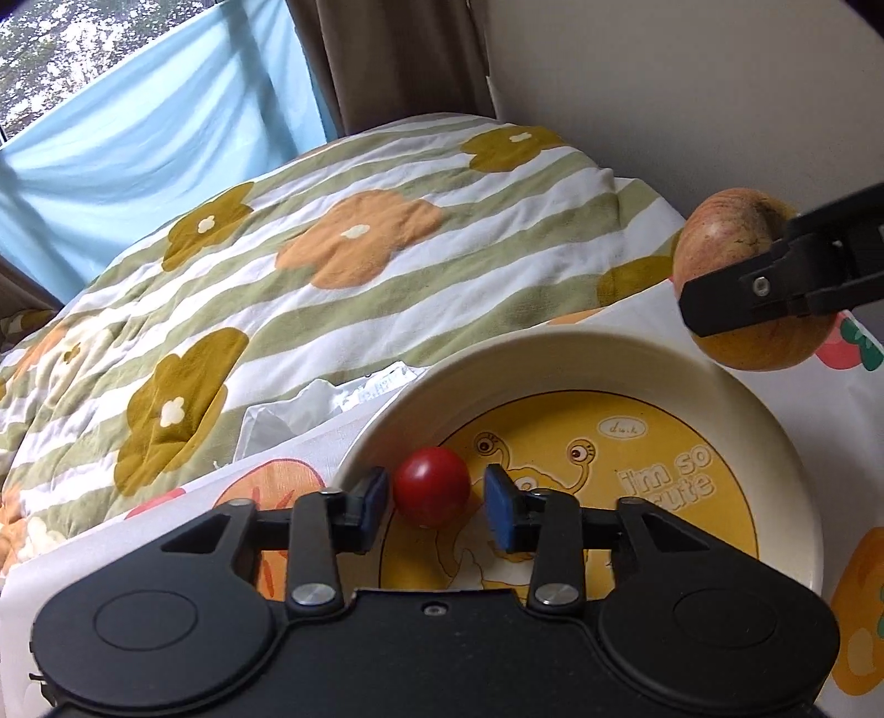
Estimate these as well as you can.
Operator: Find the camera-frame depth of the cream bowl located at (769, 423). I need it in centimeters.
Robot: 13.1 centimeters
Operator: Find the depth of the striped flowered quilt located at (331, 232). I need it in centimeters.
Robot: 67.2 centimeters
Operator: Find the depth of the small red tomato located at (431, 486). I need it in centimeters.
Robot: 15.5 centimeters
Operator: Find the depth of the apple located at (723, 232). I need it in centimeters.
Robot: 10.3 centimeters
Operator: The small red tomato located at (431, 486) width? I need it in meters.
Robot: 0.033 meters
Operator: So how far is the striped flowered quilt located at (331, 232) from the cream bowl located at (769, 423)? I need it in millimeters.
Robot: 690 millimeters
